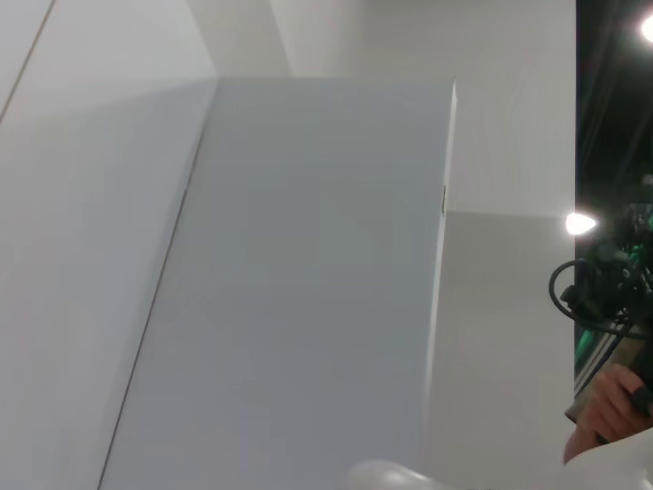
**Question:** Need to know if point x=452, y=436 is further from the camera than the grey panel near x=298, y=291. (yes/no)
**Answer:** yes

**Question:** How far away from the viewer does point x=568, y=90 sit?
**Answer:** 2215 millimeters

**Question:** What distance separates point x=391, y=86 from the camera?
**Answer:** 1076 millimeters

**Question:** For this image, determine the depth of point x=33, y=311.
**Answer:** 679 millimeters

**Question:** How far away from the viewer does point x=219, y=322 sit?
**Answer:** 892 millimeters

